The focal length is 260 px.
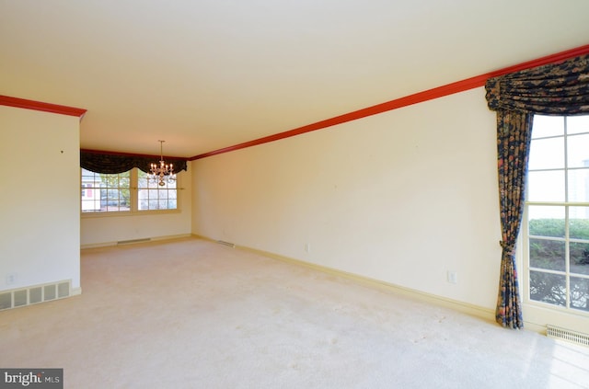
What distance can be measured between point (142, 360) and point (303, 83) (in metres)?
2.91

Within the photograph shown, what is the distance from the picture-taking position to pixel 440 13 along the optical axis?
178cm

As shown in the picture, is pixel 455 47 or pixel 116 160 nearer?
pixel 455 47

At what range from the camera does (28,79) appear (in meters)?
2.69

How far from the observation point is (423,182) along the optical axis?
315cm

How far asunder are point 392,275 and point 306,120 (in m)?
2.63

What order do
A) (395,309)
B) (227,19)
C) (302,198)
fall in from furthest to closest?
(302,198)
(395,309)
(227,19)

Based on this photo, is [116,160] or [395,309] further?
[116,160]

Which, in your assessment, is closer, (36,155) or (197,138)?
(36,155)

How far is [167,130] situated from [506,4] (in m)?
4.73

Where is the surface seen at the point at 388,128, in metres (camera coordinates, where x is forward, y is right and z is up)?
(3.47, 1.24, 0.87)

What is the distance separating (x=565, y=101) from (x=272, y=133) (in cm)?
399

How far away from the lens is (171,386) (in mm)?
1758

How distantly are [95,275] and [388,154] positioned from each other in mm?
4887

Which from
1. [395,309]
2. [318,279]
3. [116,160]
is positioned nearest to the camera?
[395,309]

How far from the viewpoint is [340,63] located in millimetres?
2453

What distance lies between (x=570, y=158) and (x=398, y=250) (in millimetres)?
1848

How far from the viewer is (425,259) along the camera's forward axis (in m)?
3.13

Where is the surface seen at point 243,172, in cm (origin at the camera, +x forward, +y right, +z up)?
(605, -117, 51)

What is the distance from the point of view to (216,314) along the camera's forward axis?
2.82 metres

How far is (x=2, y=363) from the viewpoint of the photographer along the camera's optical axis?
79.3 inches

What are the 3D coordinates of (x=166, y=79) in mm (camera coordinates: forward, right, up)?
(2734, -1328, 1190)

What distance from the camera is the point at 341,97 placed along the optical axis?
330 centimetres
